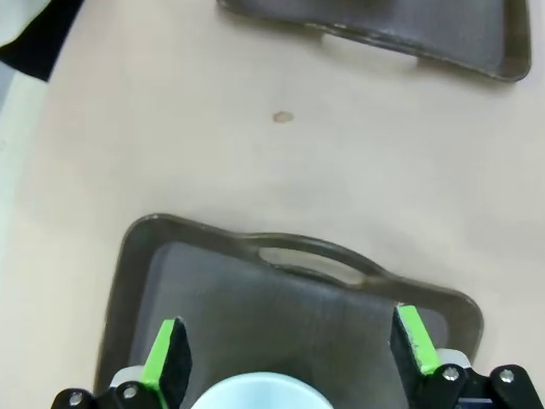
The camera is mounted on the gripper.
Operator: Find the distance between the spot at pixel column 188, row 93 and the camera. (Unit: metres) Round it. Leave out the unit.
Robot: 0.30
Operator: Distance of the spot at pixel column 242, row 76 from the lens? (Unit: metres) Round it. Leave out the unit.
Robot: 0.30
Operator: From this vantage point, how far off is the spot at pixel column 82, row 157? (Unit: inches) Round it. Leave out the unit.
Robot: 12
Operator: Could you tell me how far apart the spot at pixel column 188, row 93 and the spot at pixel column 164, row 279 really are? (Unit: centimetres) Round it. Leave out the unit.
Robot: 15
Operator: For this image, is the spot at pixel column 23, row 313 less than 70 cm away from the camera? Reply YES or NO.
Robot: YES
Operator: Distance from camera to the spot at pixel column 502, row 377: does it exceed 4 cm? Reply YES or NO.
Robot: YES
